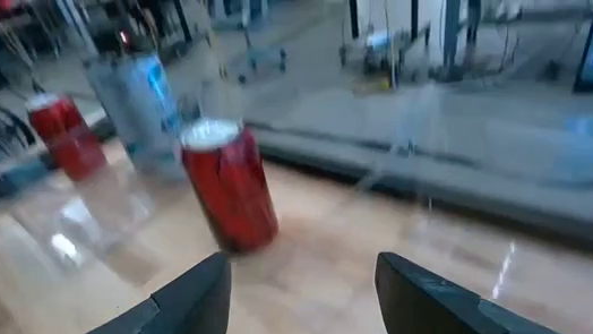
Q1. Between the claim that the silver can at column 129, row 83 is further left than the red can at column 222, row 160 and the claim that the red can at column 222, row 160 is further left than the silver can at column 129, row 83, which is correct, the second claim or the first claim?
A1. the first claim

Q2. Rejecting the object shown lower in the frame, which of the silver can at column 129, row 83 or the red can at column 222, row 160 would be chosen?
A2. the silver can

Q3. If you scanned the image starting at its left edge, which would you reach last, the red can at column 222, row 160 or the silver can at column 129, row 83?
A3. the red can

